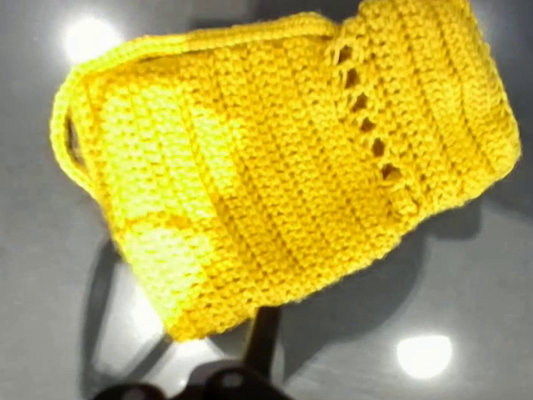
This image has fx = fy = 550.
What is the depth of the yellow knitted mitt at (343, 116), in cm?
34.5
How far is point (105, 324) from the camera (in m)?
0.36
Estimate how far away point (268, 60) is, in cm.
34.3
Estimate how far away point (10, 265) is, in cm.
34.8
